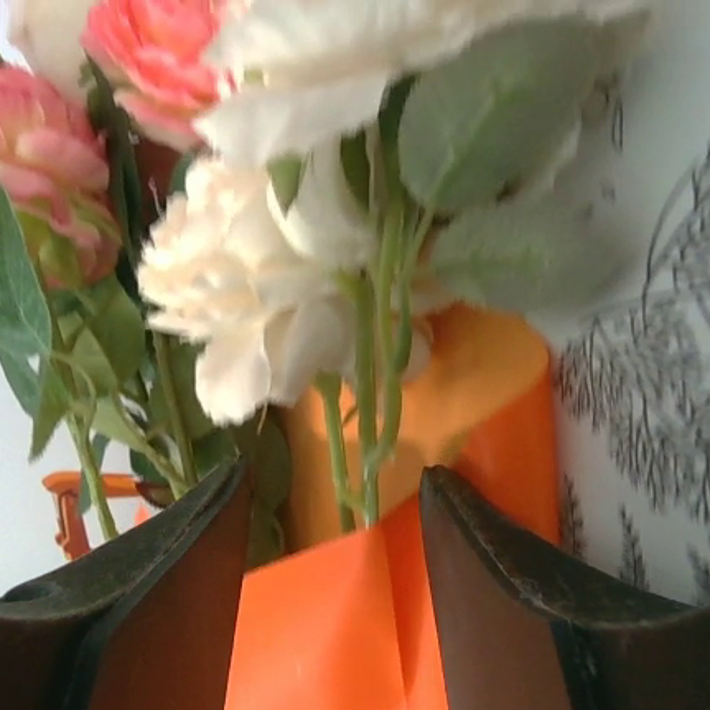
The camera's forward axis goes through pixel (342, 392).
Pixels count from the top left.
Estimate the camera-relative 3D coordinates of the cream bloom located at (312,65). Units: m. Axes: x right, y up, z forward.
(-0.005, 0.057, 0.113)
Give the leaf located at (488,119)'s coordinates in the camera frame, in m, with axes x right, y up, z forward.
(0.023, 0.042, 0.100)
